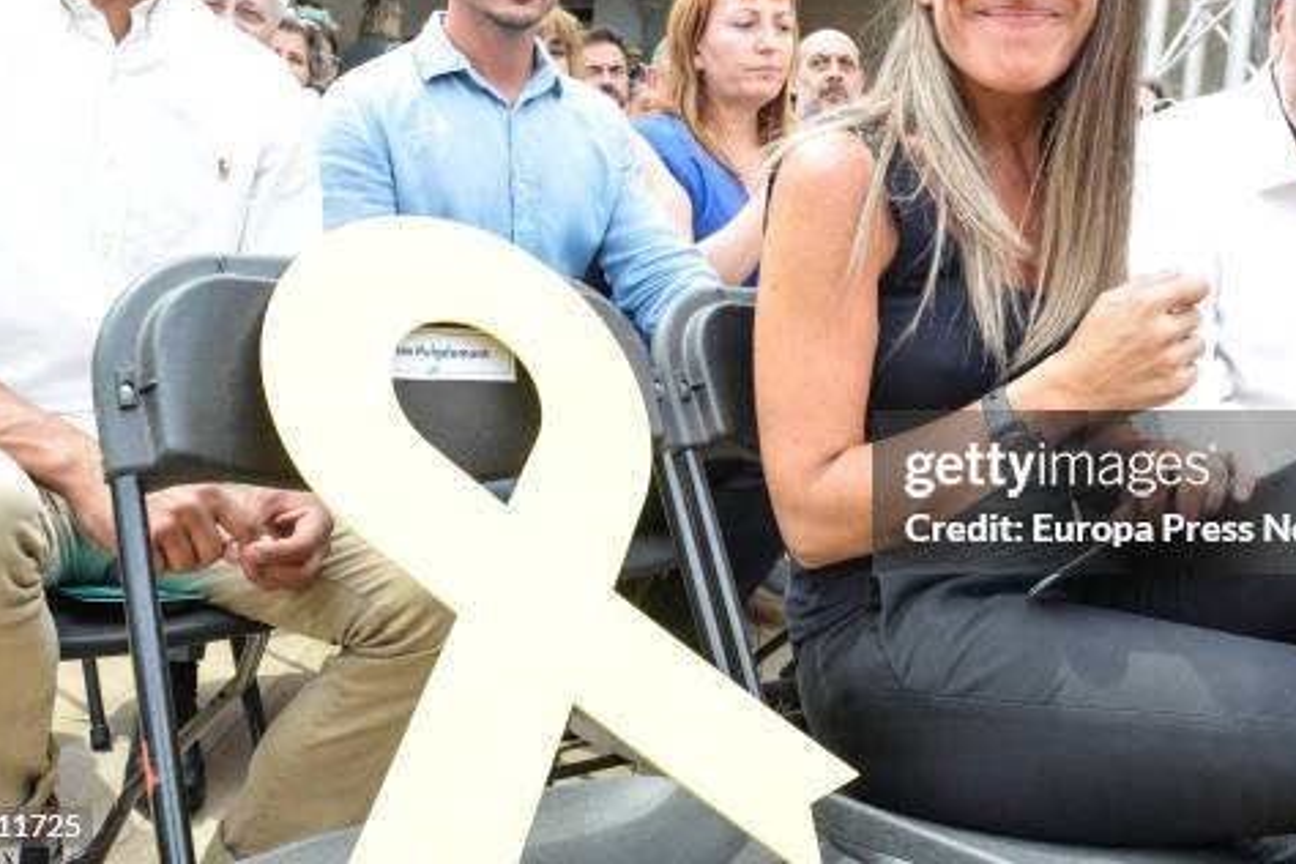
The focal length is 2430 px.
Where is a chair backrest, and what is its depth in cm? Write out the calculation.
Position in the image: (225, 406)
Opposite edges: (94, 373), (663, 422)
Apparent size = sqrt((663 - 94)^2 + (422 - 373)^2) = 571 px
Actual size: about 42.1 cm
Distance from the camera = focal length * actual size / apparent size = 2430 * 42.1 / 571 = 179.2 cm
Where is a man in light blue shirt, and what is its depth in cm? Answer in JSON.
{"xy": [501, 99], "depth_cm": 274.1}
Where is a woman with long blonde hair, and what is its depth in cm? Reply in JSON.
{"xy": [1034, 378], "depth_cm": 175.4}
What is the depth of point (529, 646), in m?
1.648
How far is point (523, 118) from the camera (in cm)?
274.2
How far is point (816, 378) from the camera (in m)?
1.781
